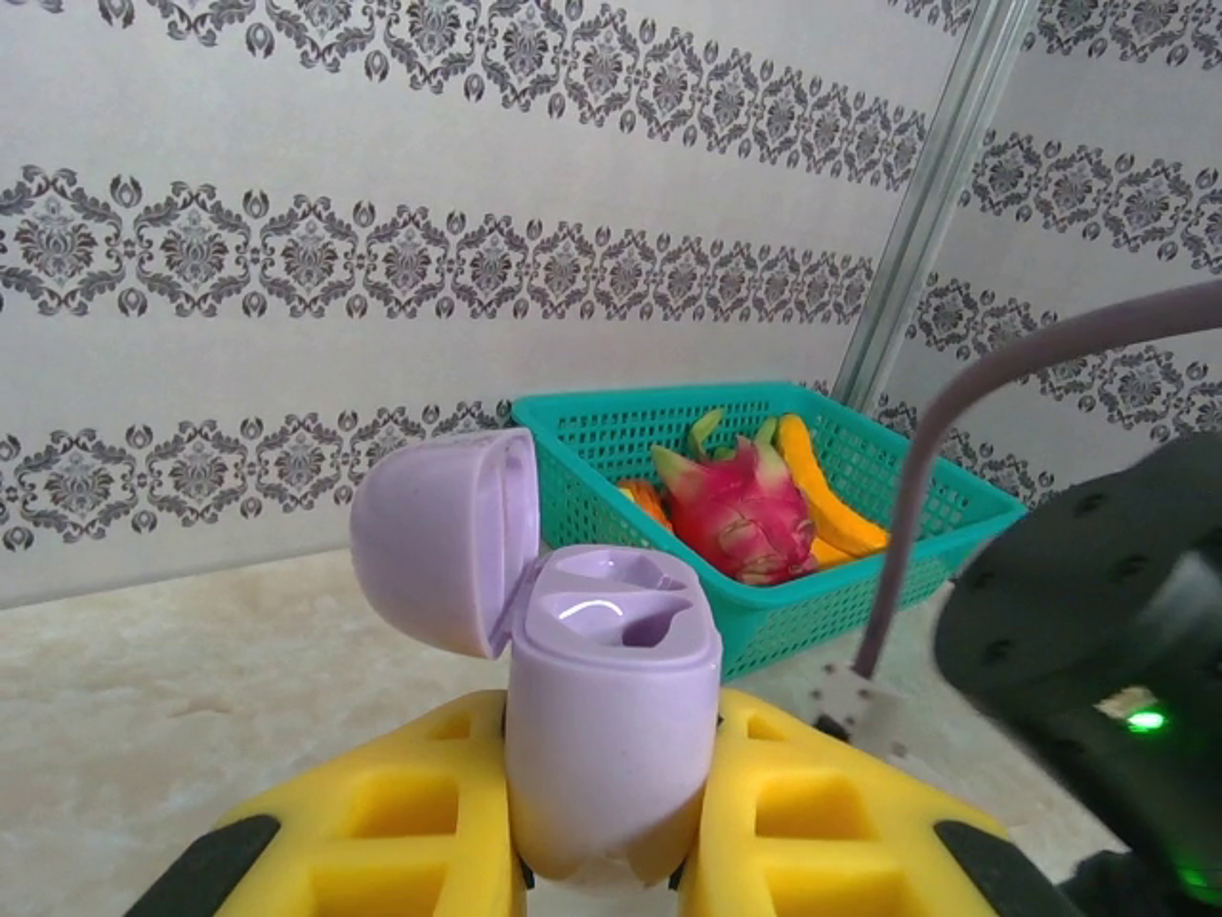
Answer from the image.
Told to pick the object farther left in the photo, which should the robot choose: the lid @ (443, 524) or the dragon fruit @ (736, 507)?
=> The lid
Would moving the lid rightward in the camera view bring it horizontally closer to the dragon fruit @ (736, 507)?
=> Yes
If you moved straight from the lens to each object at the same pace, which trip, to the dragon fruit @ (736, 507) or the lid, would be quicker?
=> The lid
